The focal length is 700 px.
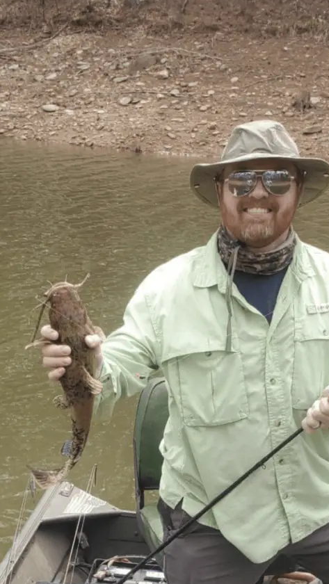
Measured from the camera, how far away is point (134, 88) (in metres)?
21.0

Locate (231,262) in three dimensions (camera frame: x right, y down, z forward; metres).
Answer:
(0.26, -0.11, 2.71)

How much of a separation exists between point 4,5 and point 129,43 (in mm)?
6681

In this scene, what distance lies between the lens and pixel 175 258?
3.03 metres

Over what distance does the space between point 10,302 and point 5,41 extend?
18056mm

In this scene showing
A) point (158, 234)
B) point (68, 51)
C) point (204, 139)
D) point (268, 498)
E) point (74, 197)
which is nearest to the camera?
point (268, 498)

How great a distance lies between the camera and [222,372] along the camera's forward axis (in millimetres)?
2695

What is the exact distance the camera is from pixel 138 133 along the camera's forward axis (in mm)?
18963

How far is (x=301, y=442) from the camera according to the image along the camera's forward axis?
2.71 meters

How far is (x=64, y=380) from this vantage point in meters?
2.43

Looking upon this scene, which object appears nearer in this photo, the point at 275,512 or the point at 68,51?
the point at 275,512

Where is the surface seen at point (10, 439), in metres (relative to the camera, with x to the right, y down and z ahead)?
(-1.47, 1.41, 6.68)

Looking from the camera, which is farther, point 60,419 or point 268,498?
point 60,419

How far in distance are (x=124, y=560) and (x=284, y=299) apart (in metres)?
2.39

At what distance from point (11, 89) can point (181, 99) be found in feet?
18.1

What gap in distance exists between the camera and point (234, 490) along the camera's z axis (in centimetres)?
272

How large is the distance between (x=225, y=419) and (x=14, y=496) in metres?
3.82

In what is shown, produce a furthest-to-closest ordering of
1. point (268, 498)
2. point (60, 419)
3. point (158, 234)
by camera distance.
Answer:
1. point (158, 234)
2. point (60, 419)
3. point (268, 498)

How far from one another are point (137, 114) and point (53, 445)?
14647 mm

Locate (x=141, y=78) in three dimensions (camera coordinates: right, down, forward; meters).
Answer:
(-0.70, -6.48, 21.37)

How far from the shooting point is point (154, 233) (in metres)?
12.2

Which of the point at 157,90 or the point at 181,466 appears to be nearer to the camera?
the point at 181,466

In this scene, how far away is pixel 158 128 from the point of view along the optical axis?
749 inches
